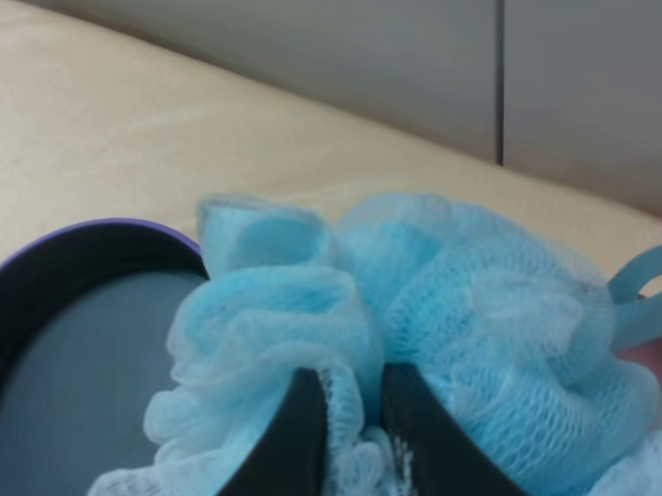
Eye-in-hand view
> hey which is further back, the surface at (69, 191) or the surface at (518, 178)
the surface at (69, 191)
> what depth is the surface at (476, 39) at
around 280 millimeters
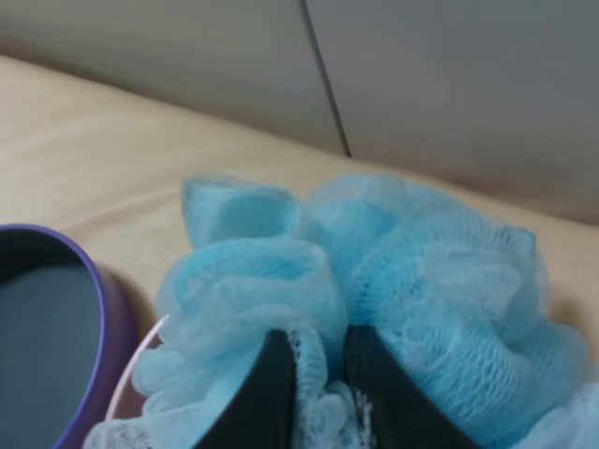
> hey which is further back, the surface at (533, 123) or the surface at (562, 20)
the surface at (533, 123)
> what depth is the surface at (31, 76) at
around 413 millimeters
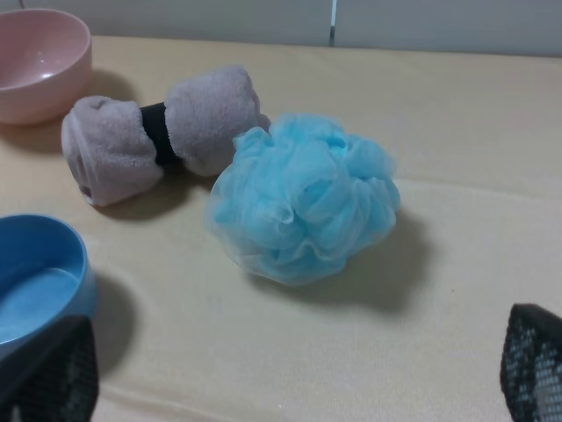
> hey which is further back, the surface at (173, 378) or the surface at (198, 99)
the surface at (198, 99)
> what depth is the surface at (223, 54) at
around 662 millimeters
